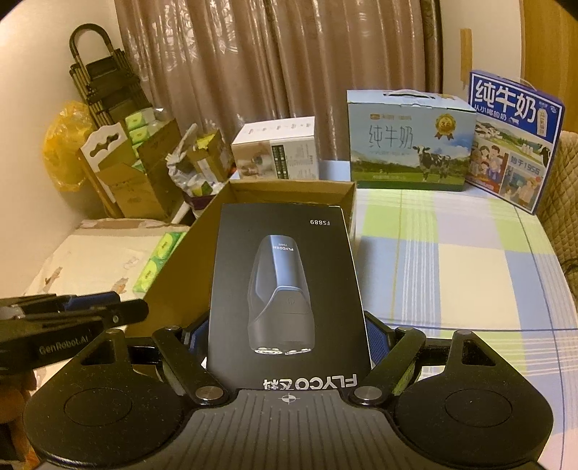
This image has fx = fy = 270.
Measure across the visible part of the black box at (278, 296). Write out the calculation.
Physical size ≈ 6.8 cm
Opposite edges: (211, 296), (359, 296)
Size in the image = 359 - 211 = 148 px
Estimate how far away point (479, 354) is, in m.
0.067
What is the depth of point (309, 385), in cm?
9.9
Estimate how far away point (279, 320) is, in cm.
11.2
